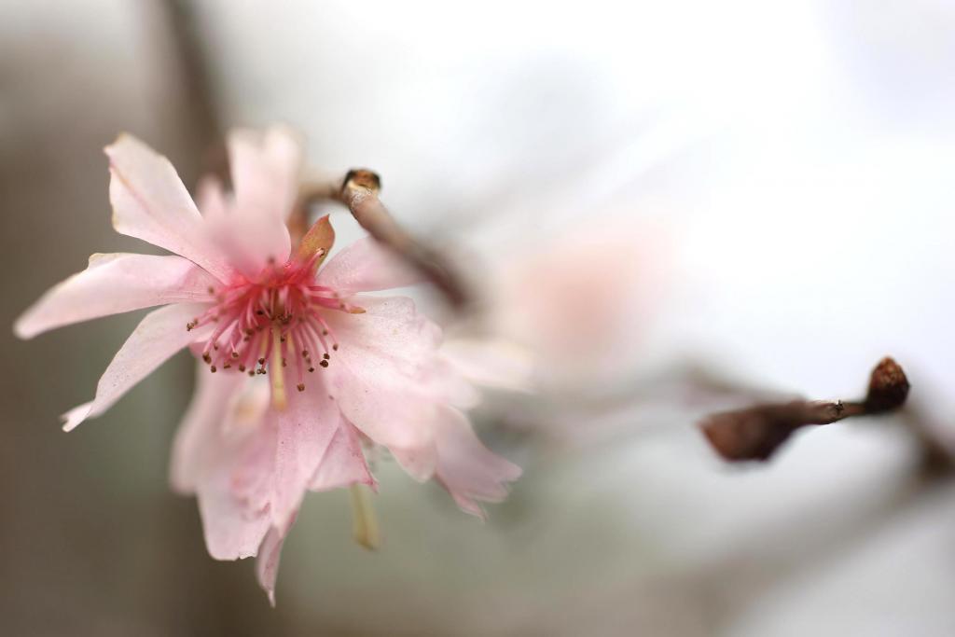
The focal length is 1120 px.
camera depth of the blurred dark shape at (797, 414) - 7 centimeters
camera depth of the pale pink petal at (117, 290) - 7 centimeters
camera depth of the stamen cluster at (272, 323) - 8 centimeters
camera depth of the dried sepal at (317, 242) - 8 centimeters
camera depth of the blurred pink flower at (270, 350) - 8 centimeters
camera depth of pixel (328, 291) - 8 centimeters
